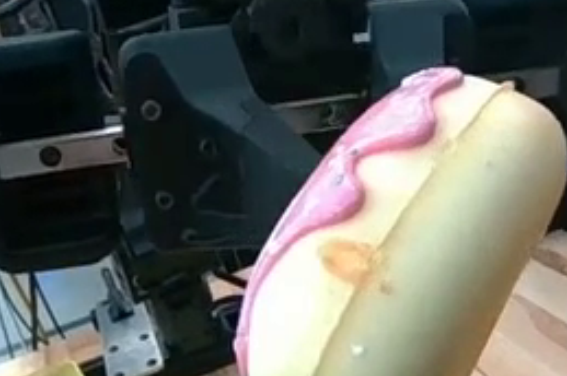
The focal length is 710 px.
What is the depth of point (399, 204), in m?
0.080
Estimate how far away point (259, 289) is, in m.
0.089
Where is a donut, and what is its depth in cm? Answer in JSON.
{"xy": [408, 235], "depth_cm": 7.9}
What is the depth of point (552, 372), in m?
0.486
